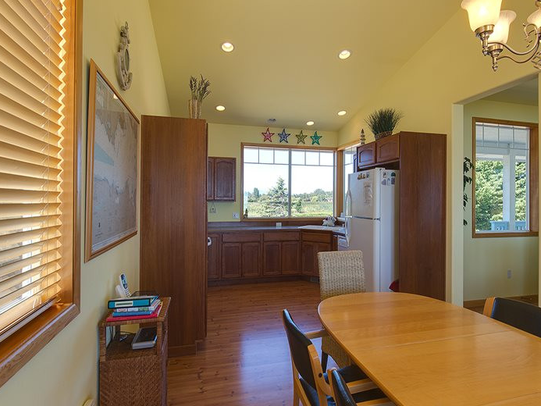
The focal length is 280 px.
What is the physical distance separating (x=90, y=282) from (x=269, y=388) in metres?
1.52

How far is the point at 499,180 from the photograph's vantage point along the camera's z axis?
13.2 ft

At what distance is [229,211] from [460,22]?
413 cm

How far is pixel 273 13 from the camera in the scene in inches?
121

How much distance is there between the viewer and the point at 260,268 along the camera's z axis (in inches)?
190

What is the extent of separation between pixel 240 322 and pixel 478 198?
11.9ft

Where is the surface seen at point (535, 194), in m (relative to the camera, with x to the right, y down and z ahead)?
(3.72, -0.13, 3.97)

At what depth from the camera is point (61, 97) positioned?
1.10 metres

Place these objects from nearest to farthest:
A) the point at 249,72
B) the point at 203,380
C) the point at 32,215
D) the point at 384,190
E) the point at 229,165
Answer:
1. the point at 32,215
2. the point at 203,380
3. the point at 384,190
4. the point at 249,72
5. the point at 229,165

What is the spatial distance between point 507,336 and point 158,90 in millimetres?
3897

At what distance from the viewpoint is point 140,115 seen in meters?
2.47

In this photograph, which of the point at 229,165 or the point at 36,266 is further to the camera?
the point at 229,165

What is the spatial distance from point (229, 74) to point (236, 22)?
858 millimetres

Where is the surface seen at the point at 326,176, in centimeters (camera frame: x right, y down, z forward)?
(114, -53, 576)

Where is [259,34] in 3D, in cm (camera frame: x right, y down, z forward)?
(-13, -198, 333)

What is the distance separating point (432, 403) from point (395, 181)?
2.76 metres

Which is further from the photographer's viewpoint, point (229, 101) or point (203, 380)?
point (229, 101)

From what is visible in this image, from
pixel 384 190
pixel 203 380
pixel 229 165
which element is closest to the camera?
pixel 203 380

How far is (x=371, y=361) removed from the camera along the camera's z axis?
113cm

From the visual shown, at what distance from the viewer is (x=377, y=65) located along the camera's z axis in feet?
12.8

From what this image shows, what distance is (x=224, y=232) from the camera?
467cm

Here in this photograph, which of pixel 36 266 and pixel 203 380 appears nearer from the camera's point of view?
pixel 36 266

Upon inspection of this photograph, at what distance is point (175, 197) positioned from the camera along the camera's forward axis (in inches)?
101
